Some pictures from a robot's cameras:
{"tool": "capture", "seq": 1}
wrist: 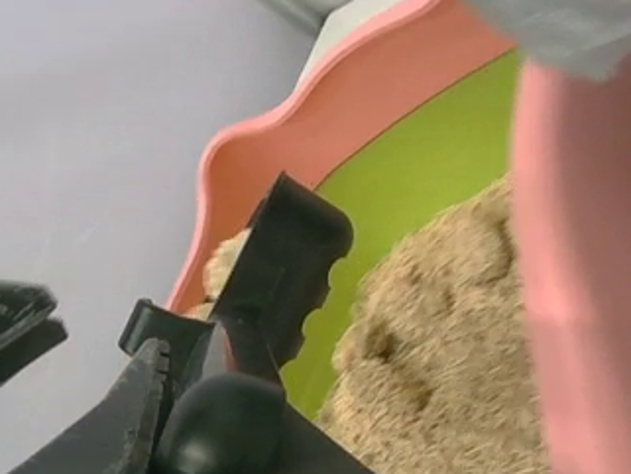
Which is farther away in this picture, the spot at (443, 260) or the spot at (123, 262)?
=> The spot at (123, 262).
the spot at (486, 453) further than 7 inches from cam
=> Yes.
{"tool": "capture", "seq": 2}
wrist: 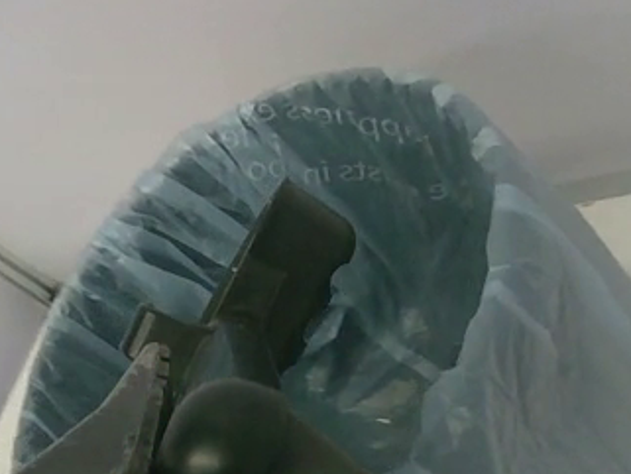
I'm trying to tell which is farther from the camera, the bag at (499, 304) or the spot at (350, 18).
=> The spot at (350, 18).
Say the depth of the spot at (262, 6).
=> Around 20.9 inches.
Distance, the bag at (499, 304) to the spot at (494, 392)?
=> Around 0.9 inches.
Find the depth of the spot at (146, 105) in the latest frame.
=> Around 25.7 inches.
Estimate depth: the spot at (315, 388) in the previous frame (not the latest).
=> Around 17.9 inches.
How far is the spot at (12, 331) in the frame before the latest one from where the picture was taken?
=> Around 13.3 inches.
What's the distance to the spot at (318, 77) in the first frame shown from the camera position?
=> Around 15.1 inches.
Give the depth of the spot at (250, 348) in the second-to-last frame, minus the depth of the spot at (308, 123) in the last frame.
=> -8.5 inches.
